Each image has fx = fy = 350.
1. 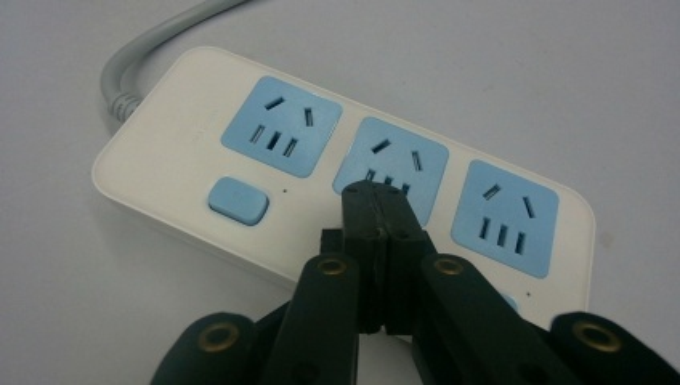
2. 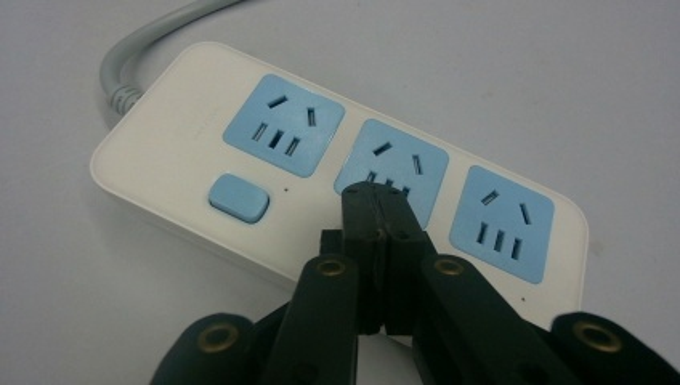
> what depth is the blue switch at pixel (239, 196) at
11.0 centimetres
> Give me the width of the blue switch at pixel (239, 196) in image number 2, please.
1.1 centimetres
